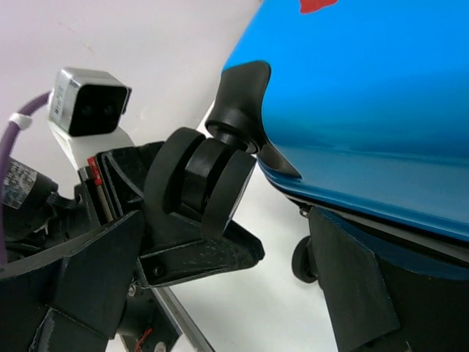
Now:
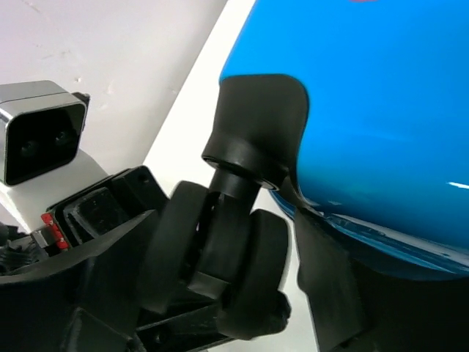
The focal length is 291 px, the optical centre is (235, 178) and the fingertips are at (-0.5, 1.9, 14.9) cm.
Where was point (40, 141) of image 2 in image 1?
[94, 108]
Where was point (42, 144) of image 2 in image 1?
[95, 111]
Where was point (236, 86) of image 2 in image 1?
[230, 74]
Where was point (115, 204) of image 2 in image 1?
[137, 158]
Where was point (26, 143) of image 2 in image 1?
[86, 107]
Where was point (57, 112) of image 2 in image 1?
[109, 90]
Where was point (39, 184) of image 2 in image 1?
[89, 141]
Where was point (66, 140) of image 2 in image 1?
[111, 113]
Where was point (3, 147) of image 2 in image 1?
[72, 104]
